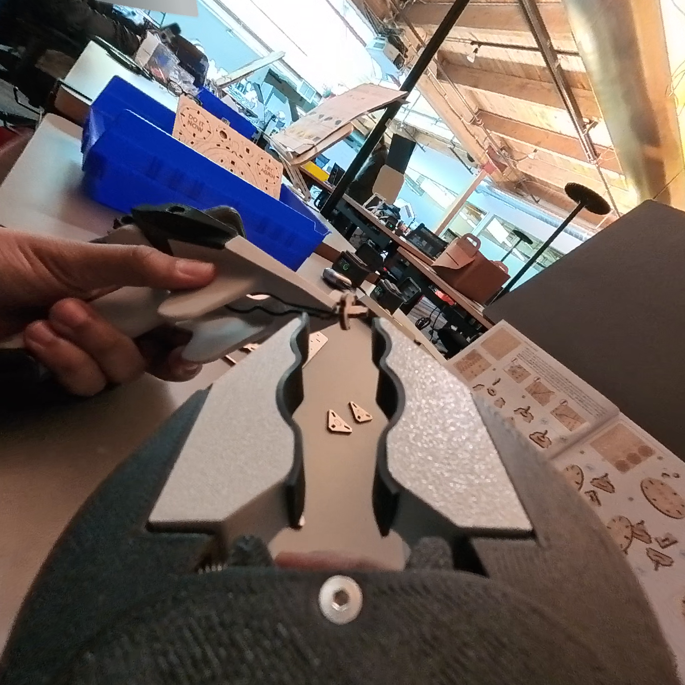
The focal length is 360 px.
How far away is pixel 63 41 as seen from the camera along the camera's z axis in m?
1.454

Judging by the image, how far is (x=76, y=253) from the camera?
6.26 inches

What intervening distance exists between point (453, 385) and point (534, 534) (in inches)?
1.61

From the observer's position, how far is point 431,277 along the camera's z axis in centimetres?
225.4

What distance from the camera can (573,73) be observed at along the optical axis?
4.225 m

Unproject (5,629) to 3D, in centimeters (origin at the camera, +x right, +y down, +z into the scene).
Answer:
(-11.1, 9.5, 11.6)

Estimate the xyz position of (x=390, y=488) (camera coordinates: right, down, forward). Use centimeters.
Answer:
(1.0, 2.9, 7.1)

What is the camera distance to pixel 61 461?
0.551ft

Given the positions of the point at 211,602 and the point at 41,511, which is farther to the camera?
the point at 41,511

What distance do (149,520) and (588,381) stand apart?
47.7cm

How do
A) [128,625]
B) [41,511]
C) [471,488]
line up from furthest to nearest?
[41,511] → [471,488] → [128,625]

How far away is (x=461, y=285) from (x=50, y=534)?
8.034 feet

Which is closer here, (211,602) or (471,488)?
(211,602)

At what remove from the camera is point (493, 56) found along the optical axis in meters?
5.088

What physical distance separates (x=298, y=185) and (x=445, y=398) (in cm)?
143.6

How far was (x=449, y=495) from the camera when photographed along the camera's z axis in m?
0.067

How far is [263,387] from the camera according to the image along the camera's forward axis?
0.095 m
